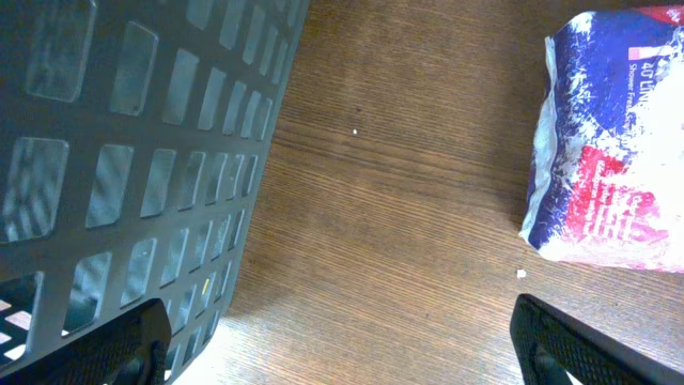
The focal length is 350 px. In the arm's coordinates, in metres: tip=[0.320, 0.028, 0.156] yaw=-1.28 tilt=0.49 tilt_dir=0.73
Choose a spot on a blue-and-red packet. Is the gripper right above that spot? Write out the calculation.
Blue-and-red packet: at (609, 151)
Where the gripper would land: (392, 235)
Offset right in the image ≈ 0.113 m
Offset up in the image ≈ 0.055 m
Image right, in the arm's axes = (cos(yaw), sin(yaw)) = (cos(-1.28), sin(-1.28)) = (0.287, -0.958)
Image up, in the arm's axes = (-sin(yaw), cos(yaw)) = (0.958, 0.287)
Move = offset right × image right + offset up × image up = 0.113 × (0.287, -0.958) + 0.055 × (0.958, 0.287) = (0.085, -0.092) m
Goal = tip + move = (0.320, 0.028) + (0.085, -0.092) = (0.405, -0.064) m
Length of the move = √(0.085² + (-0.092)²) = 0.125 m
Lined up (within 0.02 m)? 0.125 ≥ 0.02, so no
